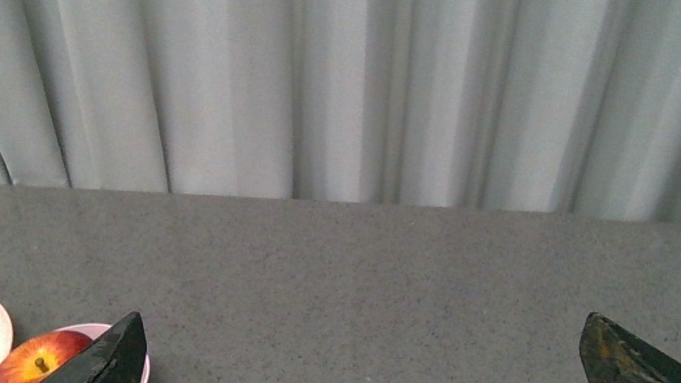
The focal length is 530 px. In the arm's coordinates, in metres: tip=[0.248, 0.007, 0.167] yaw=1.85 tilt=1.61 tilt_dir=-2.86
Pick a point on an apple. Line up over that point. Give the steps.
Apple: pixel (39, 364)
Going straight down, the gripper lands: below the picture
Offset right in the picture: about -0.200 m
Offset up in the picture: about 0.195 m
Picture right, in the arm's axes = (cos(yaw), sin(yaw)) = (cos(1.85), sin(1.85)) = (-0.276, 0.961)
Picture up, in the arm's axes = (-sin(yaw), cos(yaw)) = (-0.961, -0.276)
Move = offset right * picture right + offset up * picture up = -0.200 * (-0.276, 0.961) + 0.195 * (-0.961, -0.276) = (-0.132, -0.246) m
New position = tip + move = (0.248, 0.007) + (-0.132, -0.246) = (0.116, -0.239) m
Distance to move = sqrt((-0.132)^2 + (-0.246)^2) = 0.279 m
Lined up before moving (within 0.02 m)? 0.279 >= 0.02, so no
